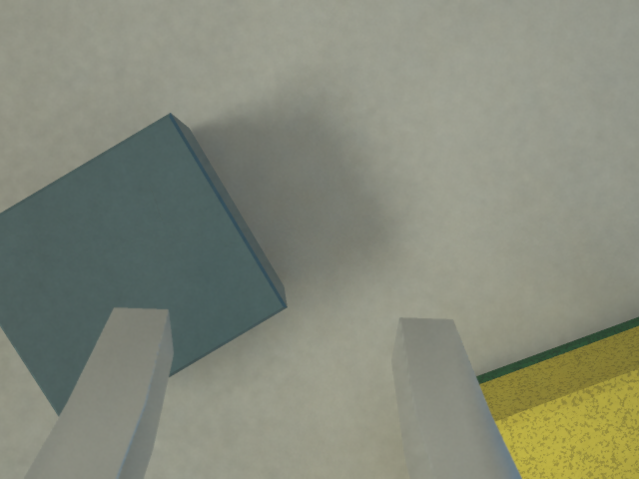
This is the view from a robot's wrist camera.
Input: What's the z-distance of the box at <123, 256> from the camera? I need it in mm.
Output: 155
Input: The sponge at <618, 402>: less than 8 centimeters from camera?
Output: nope
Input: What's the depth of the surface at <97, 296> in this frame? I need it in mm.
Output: 155
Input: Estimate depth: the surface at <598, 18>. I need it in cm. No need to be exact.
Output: 20
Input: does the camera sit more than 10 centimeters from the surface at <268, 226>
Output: yep
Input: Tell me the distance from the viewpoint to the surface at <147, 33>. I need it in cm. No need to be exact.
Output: 19
